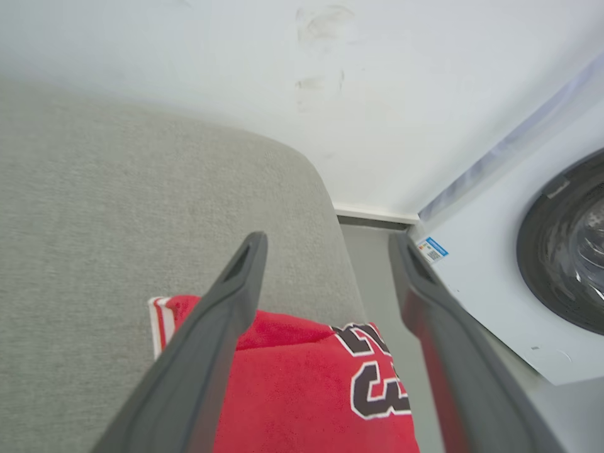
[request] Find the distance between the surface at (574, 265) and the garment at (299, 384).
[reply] 72.2 cm
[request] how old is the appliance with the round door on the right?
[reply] Can't tell its age from the photo
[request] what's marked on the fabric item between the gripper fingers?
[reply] Black characters with white outlines
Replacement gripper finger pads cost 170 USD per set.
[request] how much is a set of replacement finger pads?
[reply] A set costs 170 USD.
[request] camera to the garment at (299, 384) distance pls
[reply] 19.7 cm
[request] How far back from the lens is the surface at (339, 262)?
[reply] 34.2 cm
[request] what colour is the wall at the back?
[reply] The wall at the back is white.
